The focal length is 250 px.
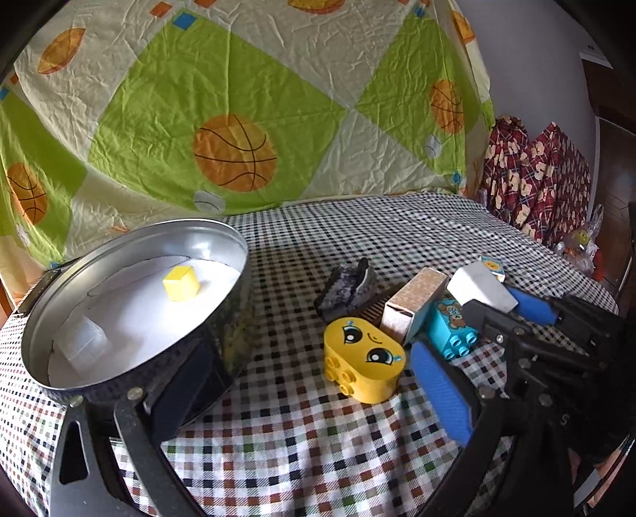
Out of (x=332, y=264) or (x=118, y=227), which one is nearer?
(x=332, y=264)

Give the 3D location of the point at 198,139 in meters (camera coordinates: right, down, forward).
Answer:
(-0.204, -0.241, 0.361)

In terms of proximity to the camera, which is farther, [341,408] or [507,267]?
[507,267]

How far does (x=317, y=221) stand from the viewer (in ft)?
1.43

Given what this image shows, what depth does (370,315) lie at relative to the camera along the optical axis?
0.21 m

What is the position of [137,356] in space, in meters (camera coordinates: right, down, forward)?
(-0.159, 0.077, 0.172)

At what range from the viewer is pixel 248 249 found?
0.20 m

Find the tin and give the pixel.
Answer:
(235, 247)

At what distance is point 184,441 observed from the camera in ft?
0.39

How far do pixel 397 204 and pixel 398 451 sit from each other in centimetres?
50.0

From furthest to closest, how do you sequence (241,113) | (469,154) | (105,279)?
(469,154), (241,113), (105,279)

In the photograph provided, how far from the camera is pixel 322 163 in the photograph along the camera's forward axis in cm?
47.2

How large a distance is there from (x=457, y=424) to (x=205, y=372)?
107mm

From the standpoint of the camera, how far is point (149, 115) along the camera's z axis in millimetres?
297

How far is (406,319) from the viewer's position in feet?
0.54

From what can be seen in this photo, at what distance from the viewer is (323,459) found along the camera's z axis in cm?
11.6

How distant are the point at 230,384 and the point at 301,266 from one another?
179 millimetres

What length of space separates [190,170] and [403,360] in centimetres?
45.3
